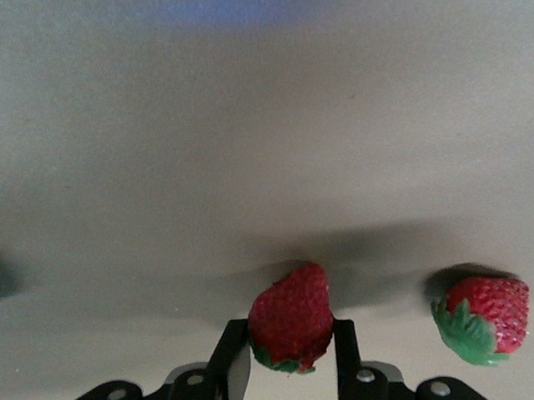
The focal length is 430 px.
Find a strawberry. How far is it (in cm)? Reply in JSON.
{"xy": [291, 320], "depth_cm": 14.3}
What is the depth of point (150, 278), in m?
0.158
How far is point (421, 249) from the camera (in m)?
0.153
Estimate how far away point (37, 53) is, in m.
0.106
